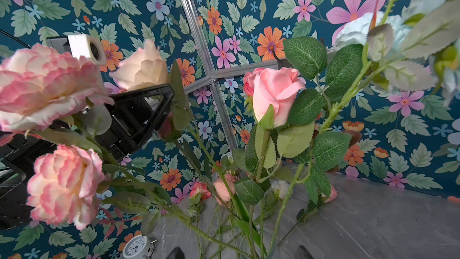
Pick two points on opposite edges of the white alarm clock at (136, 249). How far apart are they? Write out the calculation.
True span ~ 9.6 cm
Edges: (126, 243), (149, 258)
Span in pixels = sqrt((149 - 126)**2 + (258 - 243)**2) = 27 px
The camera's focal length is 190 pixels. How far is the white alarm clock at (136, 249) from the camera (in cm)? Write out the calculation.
Distance from the camera = focal length * true span / span in pixels = 190 * 9.6 / 27 = 67.6 cm
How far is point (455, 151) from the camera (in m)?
0.456
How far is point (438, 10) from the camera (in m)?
0.116
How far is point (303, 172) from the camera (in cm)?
25.4
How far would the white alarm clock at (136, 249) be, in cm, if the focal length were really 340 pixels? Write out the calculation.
Distance from the camera = focal length * true span / span in pixels = 340 * 9.6 / 27 = 120.9 cm
